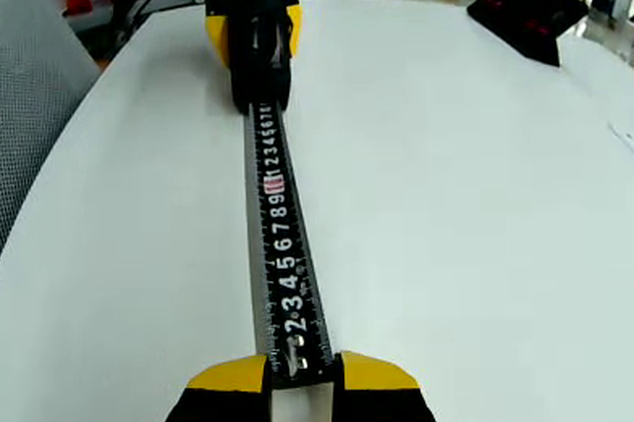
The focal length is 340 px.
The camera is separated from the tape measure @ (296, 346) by 117 millimetres.
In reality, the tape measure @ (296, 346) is 27 millimetres wide.
